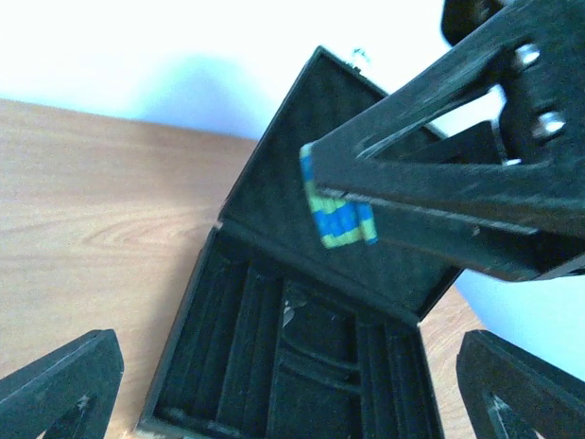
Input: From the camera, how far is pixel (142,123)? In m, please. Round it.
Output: About 0.50 metres.
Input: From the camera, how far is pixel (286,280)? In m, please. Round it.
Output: About 0.42 metres.
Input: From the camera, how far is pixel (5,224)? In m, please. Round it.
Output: About 0.30 metres.
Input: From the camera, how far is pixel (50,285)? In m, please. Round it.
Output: About 0.29 metres.
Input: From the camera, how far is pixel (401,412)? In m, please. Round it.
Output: About 0.38 metres.
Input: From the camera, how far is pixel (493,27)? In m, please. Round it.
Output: About 0.10 metres.
